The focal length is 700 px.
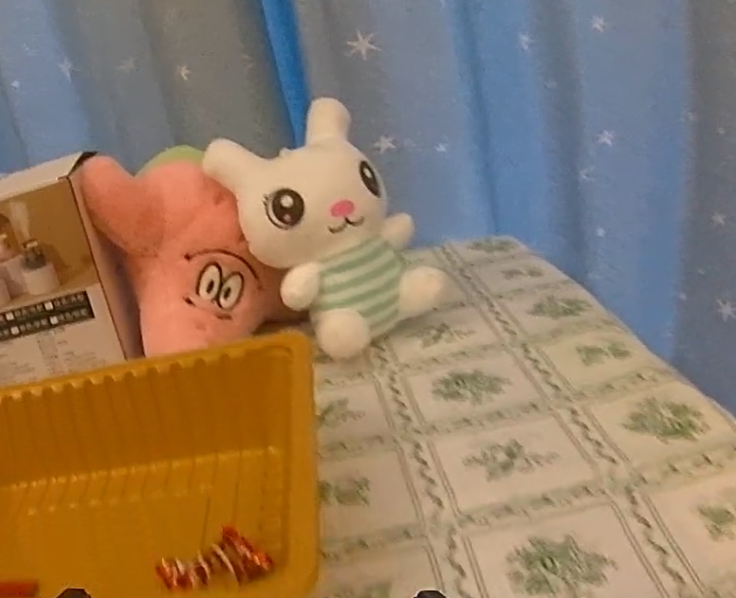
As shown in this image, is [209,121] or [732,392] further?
[732,392]

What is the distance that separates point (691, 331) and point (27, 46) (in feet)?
2.843

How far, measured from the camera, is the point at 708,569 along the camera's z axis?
0.300 meters

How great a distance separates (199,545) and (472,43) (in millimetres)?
564

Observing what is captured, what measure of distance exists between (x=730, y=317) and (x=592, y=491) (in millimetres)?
549

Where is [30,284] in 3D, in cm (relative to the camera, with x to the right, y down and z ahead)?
(-26.3, -1.8, 51.6)

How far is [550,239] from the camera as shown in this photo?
81.3 cm

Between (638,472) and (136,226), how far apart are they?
15.80 inches

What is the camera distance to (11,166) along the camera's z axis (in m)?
0.823

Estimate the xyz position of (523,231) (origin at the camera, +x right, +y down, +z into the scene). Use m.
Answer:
(0.179, -0.081, 0.805)

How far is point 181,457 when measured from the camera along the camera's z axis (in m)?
0.436

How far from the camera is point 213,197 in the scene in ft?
1.811

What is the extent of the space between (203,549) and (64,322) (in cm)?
25.9

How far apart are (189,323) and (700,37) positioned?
623 millimetres

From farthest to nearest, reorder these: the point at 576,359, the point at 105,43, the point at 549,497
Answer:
1. the point at 105,43
2. the point at 576,359
3. the point at 549,497

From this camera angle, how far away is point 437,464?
405 mm

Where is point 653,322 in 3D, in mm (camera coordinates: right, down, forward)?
(361, 17, 845)

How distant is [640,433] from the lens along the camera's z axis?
15.77 inches

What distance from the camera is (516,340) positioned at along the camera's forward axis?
532 mm

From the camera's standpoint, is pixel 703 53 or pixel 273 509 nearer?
pixel 273 509

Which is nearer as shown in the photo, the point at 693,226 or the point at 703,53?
the point at 703,53

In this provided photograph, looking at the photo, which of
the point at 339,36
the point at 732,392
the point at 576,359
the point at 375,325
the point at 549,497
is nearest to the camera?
the point at 549,497

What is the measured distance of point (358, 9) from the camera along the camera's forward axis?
0.664 metres
